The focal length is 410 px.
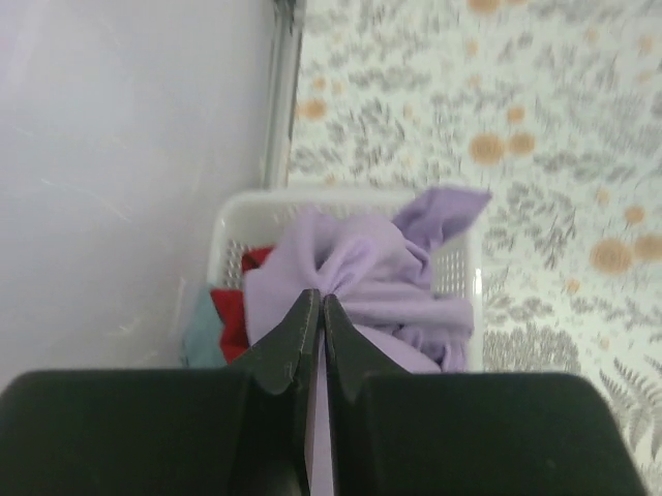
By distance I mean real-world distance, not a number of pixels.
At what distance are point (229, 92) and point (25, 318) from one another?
32.7 cm

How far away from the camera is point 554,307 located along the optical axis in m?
0.442

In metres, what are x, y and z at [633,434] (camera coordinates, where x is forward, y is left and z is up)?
(0.409, -0.317, -0.186)

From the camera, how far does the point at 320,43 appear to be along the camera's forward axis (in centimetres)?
55.0

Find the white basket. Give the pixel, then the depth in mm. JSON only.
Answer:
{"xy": [455, 272], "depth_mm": 386}

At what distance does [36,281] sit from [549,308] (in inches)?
18.40

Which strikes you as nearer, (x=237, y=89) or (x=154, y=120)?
(x=154, y=120)

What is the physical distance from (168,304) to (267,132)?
29.5 cm

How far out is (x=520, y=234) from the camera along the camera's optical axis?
46.1cm

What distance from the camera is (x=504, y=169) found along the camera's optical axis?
476 millimetres

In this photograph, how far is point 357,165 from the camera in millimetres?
511

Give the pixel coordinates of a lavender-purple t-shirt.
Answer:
(362, 279)

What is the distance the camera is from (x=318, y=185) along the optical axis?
0.516 m

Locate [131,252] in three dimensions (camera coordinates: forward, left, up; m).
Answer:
(0.310, 0.147, -0.001)

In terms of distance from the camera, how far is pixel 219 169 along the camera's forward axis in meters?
0.442

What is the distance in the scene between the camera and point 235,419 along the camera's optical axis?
32mm

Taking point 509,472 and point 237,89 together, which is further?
point 237,89

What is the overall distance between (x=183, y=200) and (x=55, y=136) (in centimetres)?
14.3

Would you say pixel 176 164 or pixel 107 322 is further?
pixel 176 164
